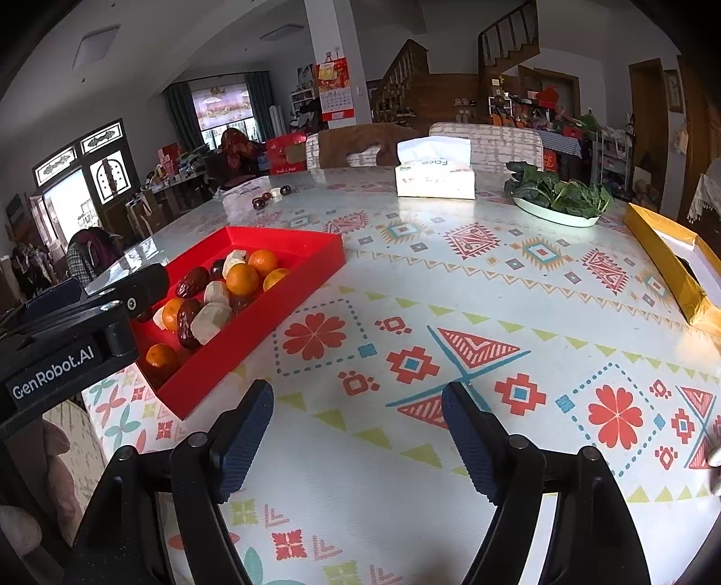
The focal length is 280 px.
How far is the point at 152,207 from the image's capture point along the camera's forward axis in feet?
10.50

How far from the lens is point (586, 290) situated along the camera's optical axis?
21.0 cm

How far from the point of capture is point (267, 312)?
22.6cm

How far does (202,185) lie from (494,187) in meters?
3.87

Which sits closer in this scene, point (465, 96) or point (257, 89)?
point (465, 96)

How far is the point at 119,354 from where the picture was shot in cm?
6.0

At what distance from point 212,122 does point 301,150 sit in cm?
380.8

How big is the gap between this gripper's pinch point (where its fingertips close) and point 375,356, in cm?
7.1

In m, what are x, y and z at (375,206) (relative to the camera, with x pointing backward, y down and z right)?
(-0.443, -0.175, 0.032)

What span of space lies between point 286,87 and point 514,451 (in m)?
7.57

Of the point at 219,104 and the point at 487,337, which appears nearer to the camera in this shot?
the point at 487,337

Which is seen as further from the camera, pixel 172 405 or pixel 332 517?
pixel 172 405

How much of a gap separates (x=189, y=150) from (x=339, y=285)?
5869 mm

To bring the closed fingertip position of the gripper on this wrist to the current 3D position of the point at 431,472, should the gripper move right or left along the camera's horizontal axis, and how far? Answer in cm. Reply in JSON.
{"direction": "right", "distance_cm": 4.0}

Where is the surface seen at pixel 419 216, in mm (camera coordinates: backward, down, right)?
(-389, -141, 95)

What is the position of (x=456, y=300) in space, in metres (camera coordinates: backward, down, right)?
(-0.231, -0.009, 0.088)

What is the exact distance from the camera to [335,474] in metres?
0.14

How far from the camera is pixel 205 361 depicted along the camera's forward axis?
180mm

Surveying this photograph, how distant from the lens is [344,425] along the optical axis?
0.524ft

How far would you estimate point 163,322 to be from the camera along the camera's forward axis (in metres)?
0.24

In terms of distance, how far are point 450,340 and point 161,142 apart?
5837 mm

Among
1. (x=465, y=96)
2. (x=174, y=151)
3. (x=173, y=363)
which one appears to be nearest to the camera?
(x=173, y=363)

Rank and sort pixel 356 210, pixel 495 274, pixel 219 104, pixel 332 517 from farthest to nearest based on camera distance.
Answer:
pixel 219 104 → pixel 356 210 → pixel 495 274 → pixel 332 517

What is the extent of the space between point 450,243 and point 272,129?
23.360 ft

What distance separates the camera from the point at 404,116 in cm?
309.7

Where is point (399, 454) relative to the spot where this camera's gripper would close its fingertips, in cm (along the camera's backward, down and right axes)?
(-1.0, 4.4, 2.3)

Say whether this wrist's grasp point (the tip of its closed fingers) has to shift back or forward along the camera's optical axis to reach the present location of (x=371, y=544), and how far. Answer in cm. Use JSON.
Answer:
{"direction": "back", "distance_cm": 2.8}
